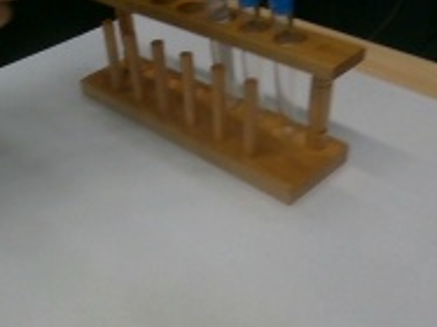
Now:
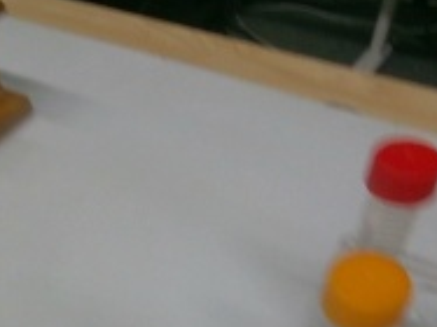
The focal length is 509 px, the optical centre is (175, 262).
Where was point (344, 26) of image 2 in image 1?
out of view
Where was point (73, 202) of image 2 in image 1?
[404, 270]
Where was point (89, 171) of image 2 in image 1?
[418, 237]
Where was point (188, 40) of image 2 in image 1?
out of view
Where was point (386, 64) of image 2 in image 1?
out of view
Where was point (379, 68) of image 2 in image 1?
out of view
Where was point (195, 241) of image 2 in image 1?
out of view
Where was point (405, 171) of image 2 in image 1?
out of view
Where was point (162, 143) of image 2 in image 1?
out of view
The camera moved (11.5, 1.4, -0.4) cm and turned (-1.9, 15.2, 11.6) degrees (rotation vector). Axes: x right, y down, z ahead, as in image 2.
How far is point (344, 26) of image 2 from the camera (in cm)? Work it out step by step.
In image 1: out of view, so can't triangulate
Estimated depth ≈ 177.8 cm
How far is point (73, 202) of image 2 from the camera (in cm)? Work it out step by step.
In image 1: (404, 270)
Lens distortion: small
Corrected for the turn = (404, 270) rotated by (1.9, -15.2, -11.6) degrees = (252, 223)
Disparity in x = 252 − 73 = 179 px
Pixels from centre = 252 − 175 = 77 px
Depth = (focal length × move right − pixels from centre × move ahead) / disparity = (509 × 11.5 − 77 × (-0.4)) / 179 = (5853.5 − (-30.8)) / 179 = 5884.3 / 179 = 32.9 cm
